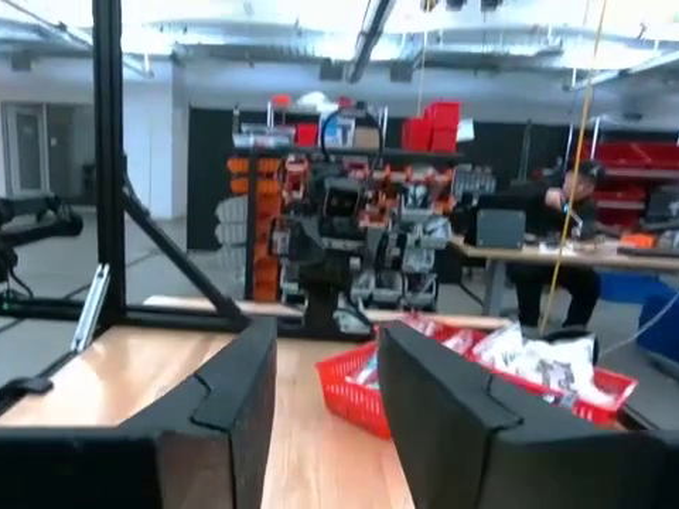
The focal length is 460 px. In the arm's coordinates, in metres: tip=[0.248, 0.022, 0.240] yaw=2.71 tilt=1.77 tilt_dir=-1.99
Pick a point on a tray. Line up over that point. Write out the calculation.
Tray: pixel (357, 400)
Going straight down, the gripper lands: below the image
Offset right in the image ≈ 0.083 m
Offset up in the image ≈ 0.373 m
Image right, in the arm's axes = (cos(yaw), sin(yaw)) = (cos(2.71), sin(2.71)) = (-0.908, 0.418)
Image up, in the arm's axes = (-sin(yaw), cos(yaw)) = (-0.418, -0.908)
Move = offset right * image right + offset up * image up = 0.083 * (-0.908, 0.418) + 0.373 * (-0.418, -0.908) = (-0.231, -0.304) m
Goal = tip + move = (0.248, 0.022) + (-0.231, -0.304) = (0.017, -0.282) m
Distance to move = sqrt((-0.231)^2 + (-0.304)^2) = 0.382 m
Lined up before moving (within 0.02 m)? 0.382 >= 0.02, so no
